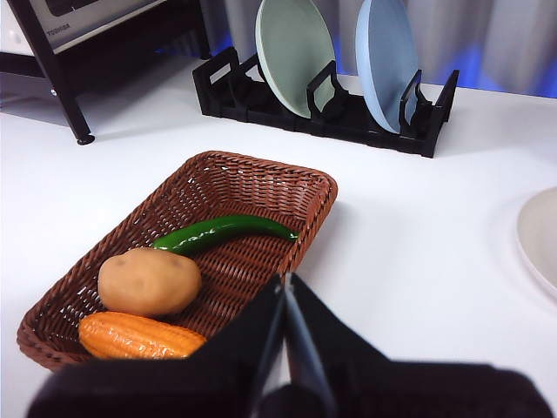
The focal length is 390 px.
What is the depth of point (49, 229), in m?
0.510
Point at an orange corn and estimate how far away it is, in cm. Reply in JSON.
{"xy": [140, 336], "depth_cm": 31.0}
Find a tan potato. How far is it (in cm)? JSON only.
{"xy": [149, 280], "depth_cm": 34.1}
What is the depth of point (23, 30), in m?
0.531
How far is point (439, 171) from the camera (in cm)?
54.6
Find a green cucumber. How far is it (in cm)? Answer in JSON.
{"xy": [222, 233], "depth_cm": 42.6}
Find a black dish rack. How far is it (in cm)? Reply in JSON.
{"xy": [322, 108], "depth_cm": 66.2}
